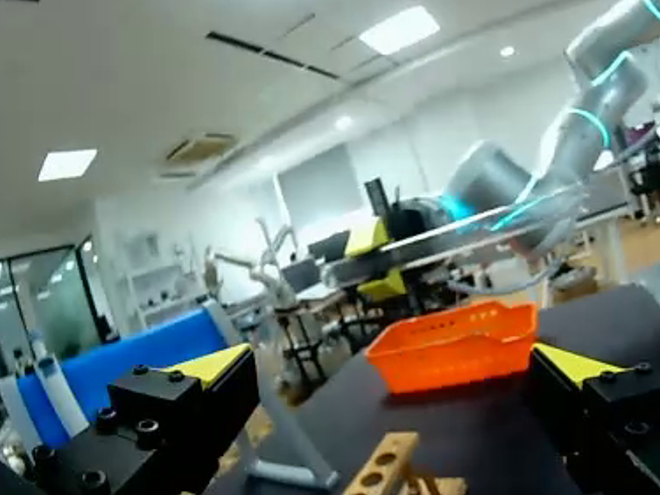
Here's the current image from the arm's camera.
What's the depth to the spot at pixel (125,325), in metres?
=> 4.317 m
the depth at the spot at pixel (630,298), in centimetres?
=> 53.7 cm
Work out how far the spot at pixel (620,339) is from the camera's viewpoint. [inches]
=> 17.3 in
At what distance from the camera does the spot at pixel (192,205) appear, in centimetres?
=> 542.4 cm
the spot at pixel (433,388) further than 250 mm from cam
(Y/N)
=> Y
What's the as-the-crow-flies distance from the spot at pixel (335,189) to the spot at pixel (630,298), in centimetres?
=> 538.5 cm
